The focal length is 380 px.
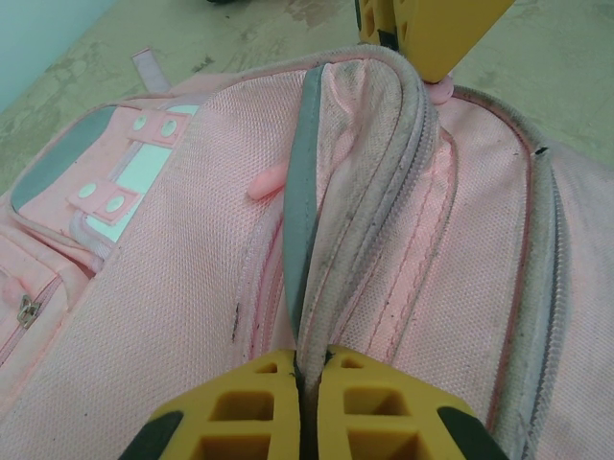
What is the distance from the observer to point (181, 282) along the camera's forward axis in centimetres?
15.4

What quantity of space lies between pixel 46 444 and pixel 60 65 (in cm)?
56.5

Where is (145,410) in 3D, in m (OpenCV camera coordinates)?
(-0.056, 0.066, 0.133)

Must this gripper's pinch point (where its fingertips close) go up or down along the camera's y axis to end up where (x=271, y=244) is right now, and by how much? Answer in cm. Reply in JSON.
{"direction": "up", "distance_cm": 2.8}

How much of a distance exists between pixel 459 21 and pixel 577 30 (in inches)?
12.11

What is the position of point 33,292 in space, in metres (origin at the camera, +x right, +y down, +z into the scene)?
(-0.149, 0.036, 0.204)

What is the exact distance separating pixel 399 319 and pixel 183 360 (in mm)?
81

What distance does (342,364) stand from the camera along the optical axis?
81 mm

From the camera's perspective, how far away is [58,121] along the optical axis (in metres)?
0.450

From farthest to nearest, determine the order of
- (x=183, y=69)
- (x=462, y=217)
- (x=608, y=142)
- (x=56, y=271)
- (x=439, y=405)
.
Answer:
1. (x=183, y=69)
2. (x=608, y=142)
3. (x=56, y=271)
4. (x=462, y=217)
5. (x=439, y=405)

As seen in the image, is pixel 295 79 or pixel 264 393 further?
pixel 295 79

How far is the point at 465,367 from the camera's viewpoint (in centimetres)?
10.2

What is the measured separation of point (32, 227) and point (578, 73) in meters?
0.425

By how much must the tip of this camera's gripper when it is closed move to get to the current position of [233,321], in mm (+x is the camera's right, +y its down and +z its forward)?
(-26, 0, 43)

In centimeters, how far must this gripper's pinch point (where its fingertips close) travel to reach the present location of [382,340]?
2.4

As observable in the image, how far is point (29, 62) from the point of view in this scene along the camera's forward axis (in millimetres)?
561

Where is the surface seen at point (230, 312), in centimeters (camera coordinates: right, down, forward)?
(-2.7, 3.2, 13.9)

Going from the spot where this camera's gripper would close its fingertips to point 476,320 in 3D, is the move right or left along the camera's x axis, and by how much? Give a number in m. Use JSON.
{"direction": "right", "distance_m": 0.049}

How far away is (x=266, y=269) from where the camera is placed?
0.137 meters

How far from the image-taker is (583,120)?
0.279 metres

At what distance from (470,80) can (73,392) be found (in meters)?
0.358

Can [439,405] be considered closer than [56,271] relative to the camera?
Yes

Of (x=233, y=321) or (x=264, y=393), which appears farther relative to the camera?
(x=233, y=321)

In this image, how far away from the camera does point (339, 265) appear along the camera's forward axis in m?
0.092

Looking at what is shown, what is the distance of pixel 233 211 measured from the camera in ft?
0.508

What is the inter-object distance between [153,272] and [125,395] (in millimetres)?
48

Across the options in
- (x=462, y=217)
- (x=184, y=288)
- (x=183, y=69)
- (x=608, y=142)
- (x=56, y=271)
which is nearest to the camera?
(x=462, y=217)
